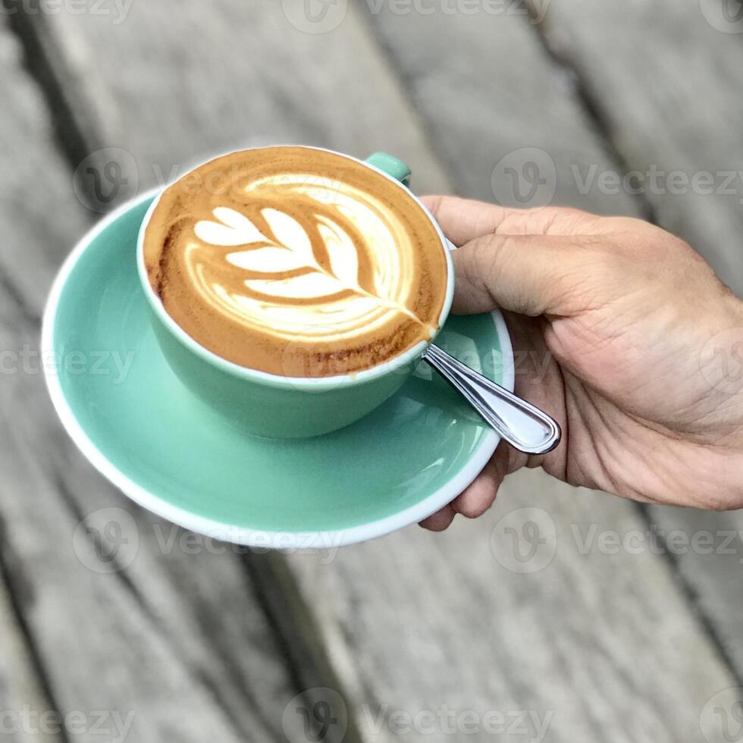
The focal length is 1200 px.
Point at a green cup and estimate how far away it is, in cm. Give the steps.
Pixel: (278, 391)
Edges: (192, 391), (451, 300)
Size in the image = √((451 − 192)² + (391 − 300)²) = 275 px
Physical size ≈ 8.3 cm
Depth = focal length × physical size ÷ size in the image = 1200 × 8.3 ÷ 275 = 36.2 cm
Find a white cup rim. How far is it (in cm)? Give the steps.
Pixel: (280, 378)
Edges: (143, 287), (446, 317)
Size in the image = √((446 − 143)² + (317 − 287)²) = 304 px
Physical size ≈ 8.9 cm
Depth = focal length × physical size ÷ size in the image = 1200 × 8.9 ÷ 304 = 35.1 cm
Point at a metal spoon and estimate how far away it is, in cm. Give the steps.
Pixel: (499, 405)
Edges: (426, 351), (553, 448)
Size in the image = √((553 − 426)² + (448 − 351)²) = 160 px
Physical size ≈ 5.2 cm
Depth = focal length × physical size ÷ size in the image = 1200 × 5.2 ÷ 160 = 39.0 cm
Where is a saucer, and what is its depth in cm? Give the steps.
Pixel: (231, 459)
Edges: (45, 360), (466, 485)
Size in the image = √((466 − 45)² + (485 − 360)²) = 439 px
Physical size ≈ 14.2 cm
Depth = focal length × physical size ÷ size in the image = 1200 × 14.2 ÷ 439 = 38.8 cm
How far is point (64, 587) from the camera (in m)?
0.456
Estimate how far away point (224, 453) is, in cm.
38.7
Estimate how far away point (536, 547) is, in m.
0.501
